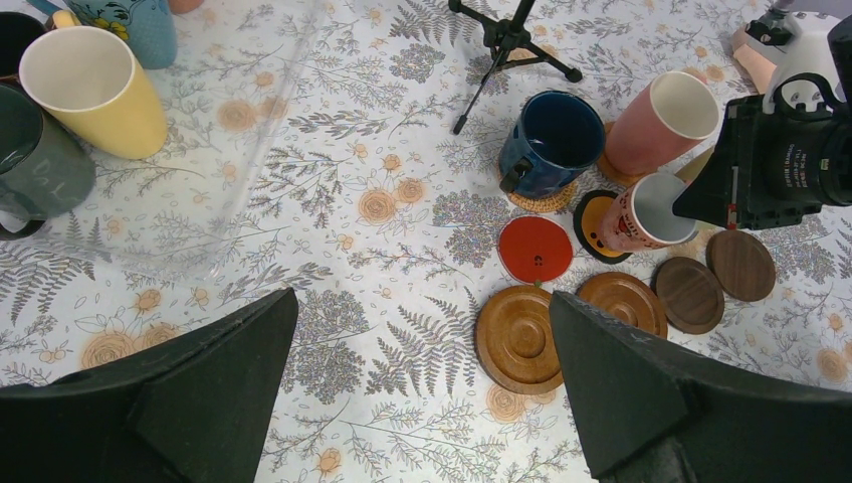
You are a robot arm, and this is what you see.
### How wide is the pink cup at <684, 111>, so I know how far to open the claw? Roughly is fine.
roughly 8 cm

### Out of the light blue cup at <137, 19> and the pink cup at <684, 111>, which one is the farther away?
the pink cup

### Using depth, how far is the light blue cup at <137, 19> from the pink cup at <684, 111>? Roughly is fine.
roughly 56 cm

